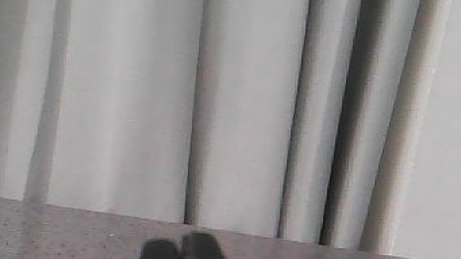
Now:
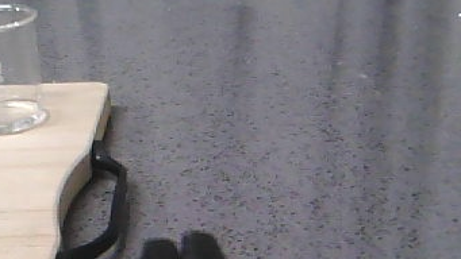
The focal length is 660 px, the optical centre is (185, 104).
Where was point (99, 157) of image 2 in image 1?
out of view
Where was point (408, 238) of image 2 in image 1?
out of view
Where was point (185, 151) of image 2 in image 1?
out of view
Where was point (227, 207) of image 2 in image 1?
out of view
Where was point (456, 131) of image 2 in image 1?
out of view
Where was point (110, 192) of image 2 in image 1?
out of view
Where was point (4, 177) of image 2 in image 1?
out of view
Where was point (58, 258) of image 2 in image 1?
out of view
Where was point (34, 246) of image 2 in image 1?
out of view
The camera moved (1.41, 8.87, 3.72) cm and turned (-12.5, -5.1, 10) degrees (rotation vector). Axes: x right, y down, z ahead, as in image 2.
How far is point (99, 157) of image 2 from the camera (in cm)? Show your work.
Match in image 1: out of view, so can't triangulate
Estimated depth ≈ 34.2 cm
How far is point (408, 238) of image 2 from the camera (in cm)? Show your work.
Match in image 1: out of view, so can't triangulate
Estimated depth ≈ 28.9 cm
